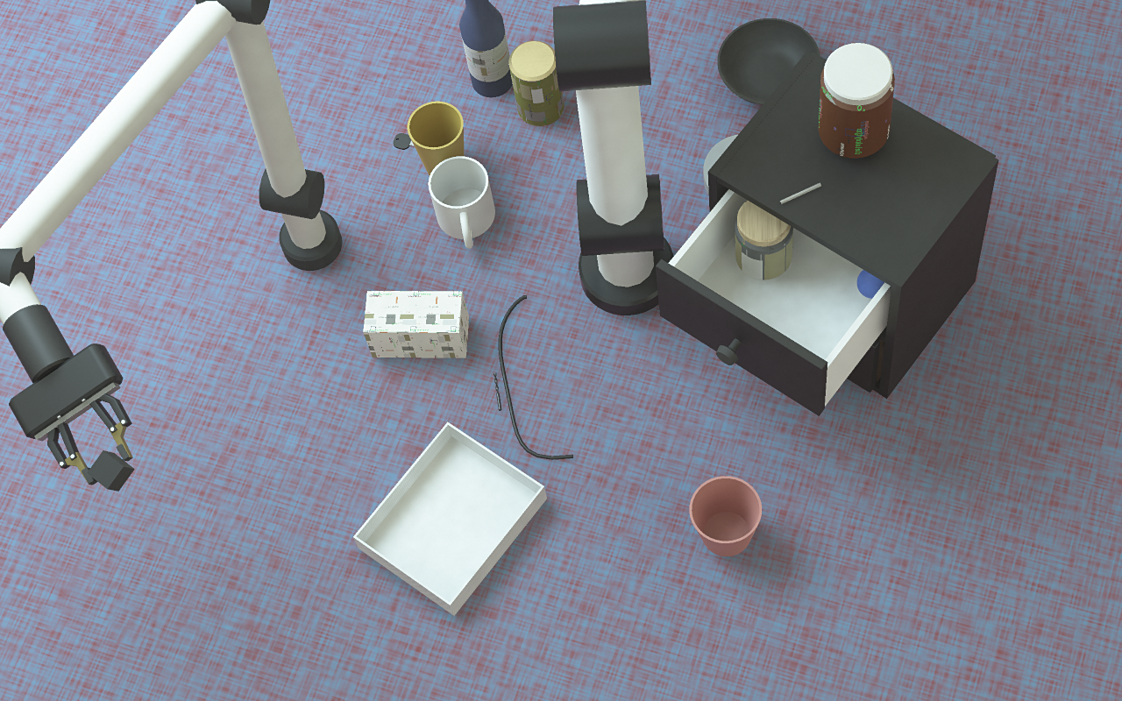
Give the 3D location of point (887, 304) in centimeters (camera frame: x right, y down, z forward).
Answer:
(39.2, -5.5, 255.4)

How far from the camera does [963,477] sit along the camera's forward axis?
2.686 m

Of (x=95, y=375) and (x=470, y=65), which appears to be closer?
(x=95, y=375)

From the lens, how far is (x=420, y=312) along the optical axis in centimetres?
277.0

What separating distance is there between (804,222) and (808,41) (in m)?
0.527

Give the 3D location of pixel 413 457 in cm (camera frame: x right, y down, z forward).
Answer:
(-19.2, 14.0, 276.2)

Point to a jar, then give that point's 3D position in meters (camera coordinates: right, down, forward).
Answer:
(762, 243), at (0.243, -0.130, 2.566)

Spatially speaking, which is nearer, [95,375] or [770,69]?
[95,375]

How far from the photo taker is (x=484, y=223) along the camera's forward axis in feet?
9.461

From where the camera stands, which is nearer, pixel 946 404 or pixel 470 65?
pixel 946 404

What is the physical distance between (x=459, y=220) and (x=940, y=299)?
647 millimetres

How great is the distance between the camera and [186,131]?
9.894ft

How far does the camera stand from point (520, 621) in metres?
2.650

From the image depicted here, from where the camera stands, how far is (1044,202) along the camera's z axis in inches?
112.23

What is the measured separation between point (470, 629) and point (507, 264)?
519 mm

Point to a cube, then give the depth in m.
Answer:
[110,470], 2.355 m

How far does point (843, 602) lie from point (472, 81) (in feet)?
2.999

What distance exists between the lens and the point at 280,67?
305.1 centimetres

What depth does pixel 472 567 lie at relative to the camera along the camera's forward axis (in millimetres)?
2684
